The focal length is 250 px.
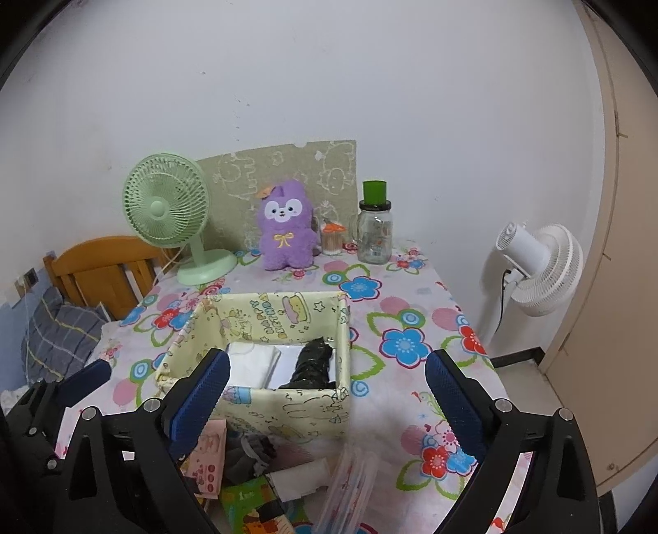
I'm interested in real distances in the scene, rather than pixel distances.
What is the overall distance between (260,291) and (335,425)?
1.150 feet

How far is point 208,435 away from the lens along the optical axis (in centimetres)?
20.8

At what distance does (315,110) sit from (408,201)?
0.346m

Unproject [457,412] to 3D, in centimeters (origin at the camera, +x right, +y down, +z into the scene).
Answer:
(4.7, 4.7, 7.4)

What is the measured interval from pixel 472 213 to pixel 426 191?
17.2 centimetres

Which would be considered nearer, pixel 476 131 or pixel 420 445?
pixel 420 445

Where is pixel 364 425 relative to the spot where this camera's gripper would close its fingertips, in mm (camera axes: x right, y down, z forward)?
(42, 126, 121)

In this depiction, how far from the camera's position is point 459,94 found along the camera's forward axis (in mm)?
472

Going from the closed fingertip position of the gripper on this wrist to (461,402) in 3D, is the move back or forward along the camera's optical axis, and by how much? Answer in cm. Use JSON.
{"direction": "back", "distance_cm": 5.6}

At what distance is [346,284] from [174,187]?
0.401 meters

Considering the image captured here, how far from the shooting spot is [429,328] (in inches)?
14.94

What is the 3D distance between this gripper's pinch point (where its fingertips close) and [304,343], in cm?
22.5

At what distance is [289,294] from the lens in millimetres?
319

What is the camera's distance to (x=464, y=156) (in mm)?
565

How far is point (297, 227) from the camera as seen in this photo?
56.3cm

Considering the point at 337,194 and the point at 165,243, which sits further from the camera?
the point at 337,194

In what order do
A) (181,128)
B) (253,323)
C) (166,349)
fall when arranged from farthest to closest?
(181,128) > (166,349) > (253,323)

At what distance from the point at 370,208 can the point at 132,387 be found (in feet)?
1.848

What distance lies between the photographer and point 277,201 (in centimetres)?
57.8

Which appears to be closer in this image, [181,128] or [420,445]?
[420,445]

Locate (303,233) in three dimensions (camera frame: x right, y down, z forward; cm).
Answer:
(-5.4, -11.0, 56.8)

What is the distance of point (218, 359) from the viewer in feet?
0.321

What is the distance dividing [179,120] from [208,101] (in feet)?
0.337

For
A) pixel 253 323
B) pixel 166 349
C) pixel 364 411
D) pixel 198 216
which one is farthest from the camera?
pixel 198 216

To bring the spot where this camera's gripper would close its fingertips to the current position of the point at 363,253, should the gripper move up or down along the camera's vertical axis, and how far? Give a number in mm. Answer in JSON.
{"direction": "up", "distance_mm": 101}

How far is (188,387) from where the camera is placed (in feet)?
0.252

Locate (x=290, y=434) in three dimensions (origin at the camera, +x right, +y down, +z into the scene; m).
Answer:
(-0.038, 0.161, 0.229)
